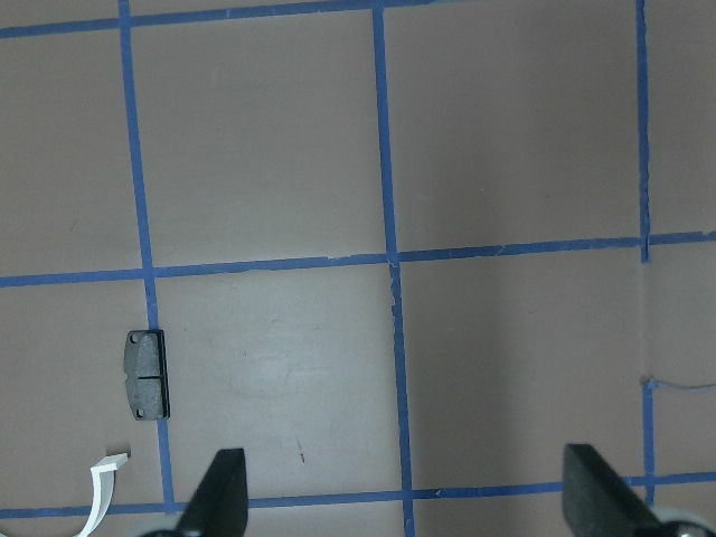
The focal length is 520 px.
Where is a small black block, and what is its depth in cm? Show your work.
Position in the image: (145, 375)
Endpoints: (142, 330), (149, 421)
Apparent span = sqrt((149 - 142)**2 + (421 - 330)**2) = 91 px
True span ~ 9.3 cm
Distance = focal length * true span / apparent span = 520 * 9.3 / 91 = 53.1 cm
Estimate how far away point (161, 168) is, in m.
0.508
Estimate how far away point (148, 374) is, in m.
0.526
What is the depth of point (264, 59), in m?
0.493
